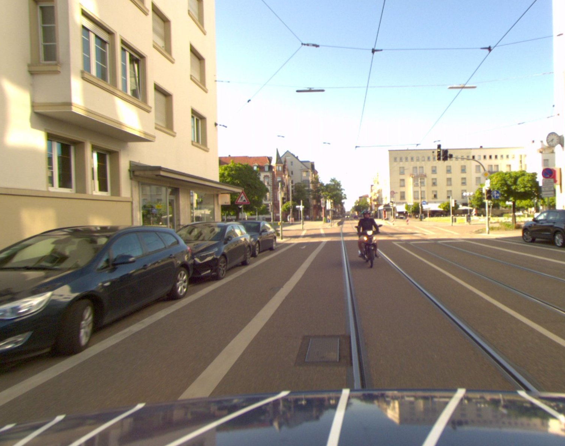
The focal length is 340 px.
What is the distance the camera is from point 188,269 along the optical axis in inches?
307

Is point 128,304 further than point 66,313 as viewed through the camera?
Yes

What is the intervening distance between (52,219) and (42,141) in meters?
1.98

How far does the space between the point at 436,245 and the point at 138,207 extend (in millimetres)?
12908

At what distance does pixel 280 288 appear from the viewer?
26.9ft

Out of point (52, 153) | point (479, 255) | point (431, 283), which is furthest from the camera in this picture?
point (479, 255)

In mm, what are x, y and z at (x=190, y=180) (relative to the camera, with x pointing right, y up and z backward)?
(-3584, 1786, -15171)

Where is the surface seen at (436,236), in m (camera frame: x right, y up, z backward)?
(10.27, -0.89, -20.86)

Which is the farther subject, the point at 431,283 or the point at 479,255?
the point at 479,255

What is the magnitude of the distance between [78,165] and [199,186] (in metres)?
5.46

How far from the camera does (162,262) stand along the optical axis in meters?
6.74

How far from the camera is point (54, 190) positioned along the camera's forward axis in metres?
10.6

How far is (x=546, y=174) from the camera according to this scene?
16.1m

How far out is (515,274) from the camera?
7.91 metres

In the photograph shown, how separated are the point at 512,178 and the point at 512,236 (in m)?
6.84

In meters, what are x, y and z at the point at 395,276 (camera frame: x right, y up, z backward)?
(3.12, -1.45, -8.79)

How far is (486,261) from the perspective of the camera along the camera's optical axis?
34.2ft

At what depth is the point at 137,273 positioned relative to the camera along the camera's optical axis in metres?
6.00

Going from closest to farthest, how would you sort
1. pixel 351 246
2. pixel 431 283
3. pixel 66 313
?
pixel 66 313 < pixel 431 283 < pixel 351 246

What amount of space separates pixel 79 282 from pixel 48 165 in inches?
274

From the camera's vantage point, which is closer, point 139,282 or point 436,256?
point 139,282

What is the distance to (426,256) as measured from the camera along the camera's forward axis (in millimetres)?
12156

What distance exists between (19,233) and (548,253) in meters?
16.1
